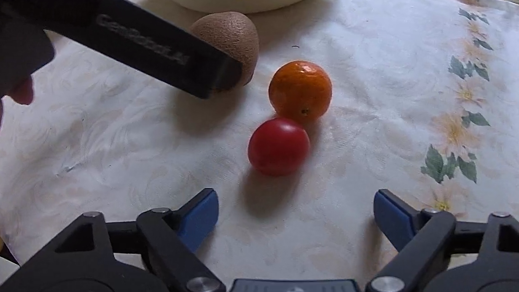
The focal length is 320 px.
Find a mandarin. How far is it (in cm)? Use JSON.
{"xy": [300, 89], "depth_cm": 17.4}
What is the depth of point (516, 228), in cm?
7.1
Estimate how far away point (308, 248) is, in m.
0.147
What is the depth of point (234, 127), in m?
0.193
